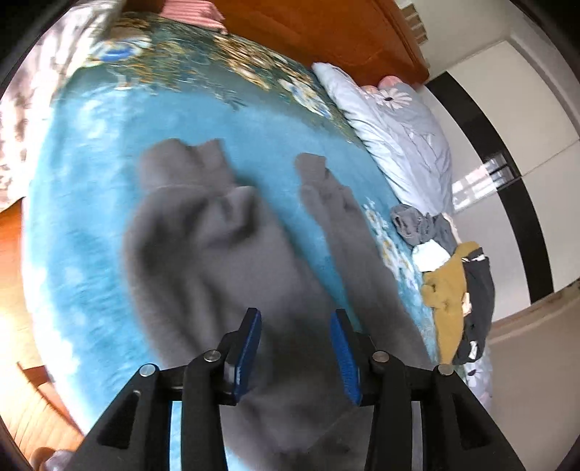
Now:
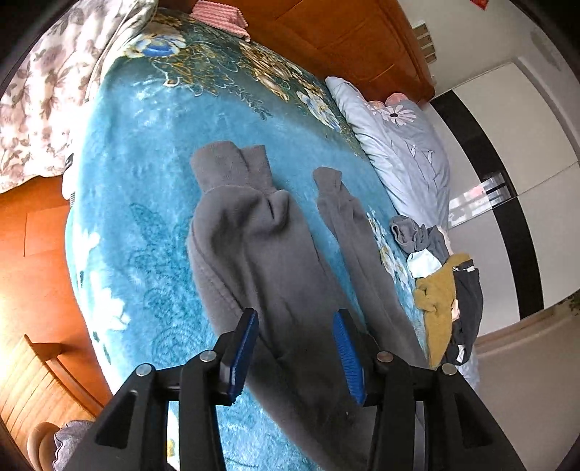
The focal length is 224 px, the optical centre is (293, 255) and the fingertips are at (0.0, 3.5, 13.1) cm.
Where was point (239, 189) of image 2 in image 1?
[181, 189]
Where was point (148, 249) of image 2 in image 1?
[90, 282]
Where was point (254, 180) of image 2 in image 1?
[209, 179]
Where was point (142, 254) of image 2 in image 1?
[85, 289]
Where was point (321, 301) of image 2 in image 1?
[303, 311]
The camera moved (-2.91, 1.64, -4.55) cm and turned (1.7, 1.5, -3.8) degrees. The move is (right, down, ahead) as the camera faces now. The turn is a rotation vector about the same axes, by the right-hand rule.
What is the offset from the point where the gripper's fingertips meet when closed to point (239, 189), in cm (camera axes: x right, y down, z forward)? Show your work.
Same point in image 1: (181, 189)
Lens distortion: too large to triangulate
Depth ≈ 15.9 cm
Right of the camera ≈ -4.0 cm
Down from the camera ≈ -4.9 cm
Offset = (right, down, depth) − fingertips = (-4.0, -4.9, 15.9) − (0.0, 3.5, 13.1) = (-4.0, -8.4, 2.8) cm
Would the fingertips close on that exact spot? no
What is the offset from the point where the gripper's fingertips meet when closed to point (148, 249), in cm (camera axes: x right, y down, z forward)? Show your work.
Same point in image 1: (90, 282)
Lens distortion: too large to triangulate
Depth ≈ 14.1 cm
Right of the camera ≈ -10.7 cm
Down from the camera ≈ -0.4 cm
Offset = (right, down, depth) − fingertips = (-10.7, -0.4, 14.1) − (0.0, 3.5, 13.1) = (-10.7, -3.9, 1.0) cm
Would the fingertips close on that exact spot? no
